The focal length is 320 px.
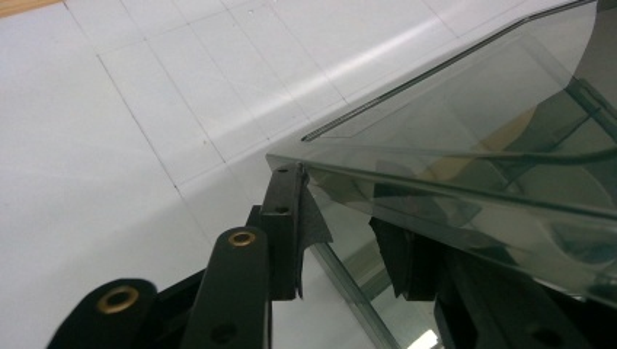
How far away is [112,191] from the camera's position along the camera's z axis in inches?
7.40

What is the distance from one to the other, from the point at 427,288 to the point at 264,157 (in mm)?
178

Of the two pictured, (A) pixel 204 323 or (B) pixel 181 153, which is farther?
(B) pixel 181 153

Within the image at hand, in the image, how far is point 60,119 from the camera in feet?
0.616

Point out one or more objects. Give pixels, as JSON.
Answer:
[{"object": "clear lid", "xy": [466, 159]}]

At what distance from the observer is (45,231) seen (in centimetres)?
17.4

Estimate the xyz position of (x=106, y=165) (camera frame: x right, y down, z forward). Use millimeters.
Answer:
(-123, -6, 191)

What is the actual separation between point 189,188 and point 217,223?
0.029 meters

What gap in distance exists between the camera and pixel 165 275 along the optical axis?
0.179m

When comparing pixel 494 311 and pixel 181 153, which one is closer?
pixel 494 311

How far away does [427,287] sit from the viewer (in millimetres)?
79

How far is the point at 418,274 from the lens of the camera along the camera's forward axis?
79 millimetres

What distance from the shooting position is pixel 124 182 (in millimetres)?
192

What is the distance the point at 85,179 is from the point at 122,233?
0.040 m

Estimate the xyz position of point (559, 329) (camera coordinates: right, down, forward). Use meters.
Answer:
(0.041, 0.025, 0.051)

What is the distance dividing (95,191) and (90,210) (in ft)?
0.037

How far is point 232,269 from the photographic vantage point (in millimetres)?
64
